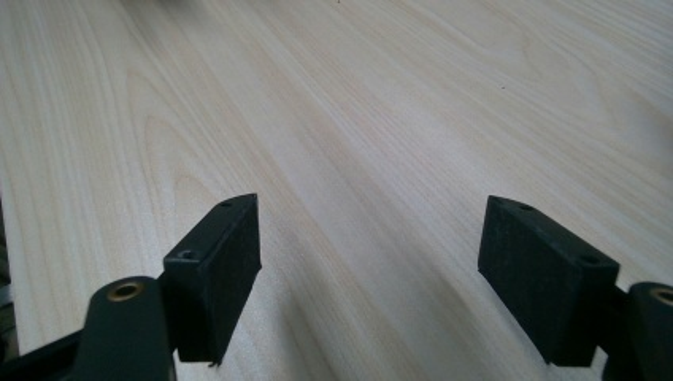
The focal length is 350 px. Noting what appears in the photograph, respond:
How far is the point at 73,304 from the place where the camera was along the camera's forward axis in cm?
12.0

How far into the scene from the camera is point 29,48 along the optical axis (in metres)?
0.202

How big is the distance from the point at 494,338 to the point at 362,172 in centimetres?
7.4

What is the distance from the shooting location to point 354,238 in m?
0.126

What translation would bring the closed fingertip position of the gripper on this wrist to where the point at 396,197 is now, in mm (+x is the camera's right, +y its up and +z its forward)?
(14, 4, 22)

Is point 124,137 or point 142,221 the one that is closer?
point 142,221

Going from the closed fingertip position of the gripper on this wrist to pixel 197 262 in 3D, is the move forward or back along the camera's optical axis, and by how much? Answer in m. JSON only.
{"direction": "back", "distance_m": 0.050}

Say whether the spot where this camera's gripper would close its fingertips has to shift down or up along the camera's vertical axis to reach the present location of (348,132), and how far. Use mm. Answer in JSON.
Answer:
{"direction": "up", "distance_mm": 32}

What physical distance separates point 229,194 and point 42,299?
74 millimetres

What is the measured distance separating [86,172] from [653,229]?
0.225 meters

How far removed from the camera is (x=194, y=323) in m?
0.065

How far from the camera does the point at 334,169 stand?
143 millimetres

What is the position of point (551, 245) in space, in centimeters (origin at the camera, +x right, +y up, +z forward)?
(4.4, -1.1, 6.9)

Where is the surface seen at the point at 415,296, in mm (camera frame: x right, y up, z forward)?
(26, -35, 114)

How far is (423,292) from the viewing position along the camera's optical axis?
114mm

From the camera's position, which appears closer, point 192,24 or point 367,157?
point 367,157

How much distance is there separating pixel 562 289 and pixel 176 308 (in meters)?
0.074

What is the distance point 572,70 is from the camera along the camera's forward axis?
6.45 inches

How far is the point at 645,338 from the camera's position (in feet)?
0.172

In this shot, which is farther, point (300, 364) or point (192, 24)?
point (192, 24)

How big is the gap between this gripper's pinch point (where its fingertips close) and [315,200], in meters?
0.029

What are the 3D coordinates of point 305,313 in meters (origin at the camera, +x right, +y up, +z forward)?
(-0.010, -0.041, 0.113)

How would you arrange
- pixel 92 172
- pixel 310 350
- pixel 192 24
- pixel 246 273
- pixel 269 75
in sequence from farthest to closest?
pixel 192 24 > pixel 269 75 > pixel 92 172 > pixel 310 350 > pixel 246 273

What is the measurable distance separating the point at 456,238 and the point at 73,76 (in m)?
0.211

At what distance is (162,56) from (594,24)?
23.3cm

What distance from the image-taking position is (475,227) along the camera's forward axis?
0.125 meters

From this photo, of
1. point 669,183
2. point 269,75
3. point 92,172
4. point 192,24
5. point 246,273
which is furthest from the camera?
point 192,24
